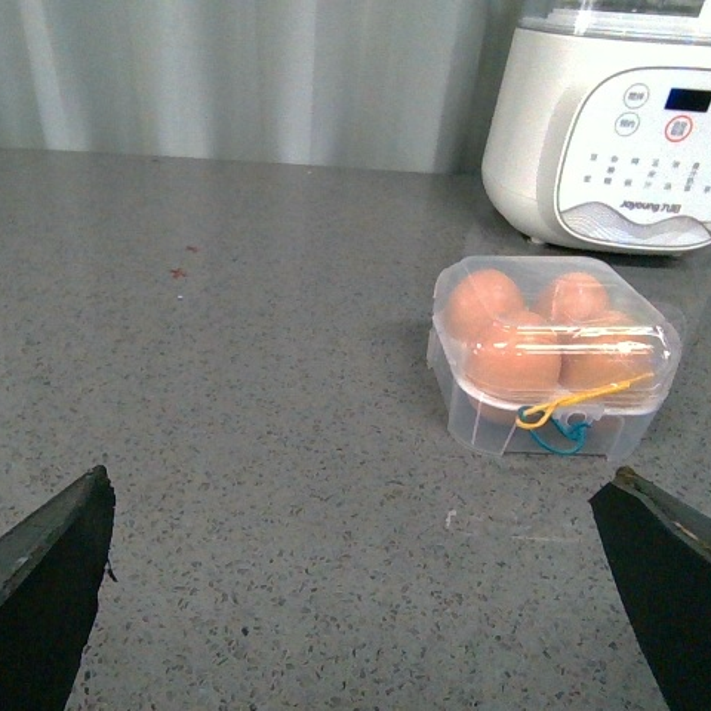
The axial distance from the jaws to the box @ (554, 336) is 0.152 m.
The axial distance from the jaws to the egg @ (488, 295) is 0.190 m.
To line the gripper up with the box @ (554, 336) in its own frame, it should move 0.102 m to the right and 0.049 m down.
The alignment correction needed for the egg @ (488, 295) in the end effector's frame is 0.083 m to the right and 0.046 m down.
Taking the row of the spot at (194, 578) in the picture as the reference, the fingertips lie above it.
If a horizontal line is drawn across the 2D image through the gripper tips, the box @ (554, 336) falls above it.
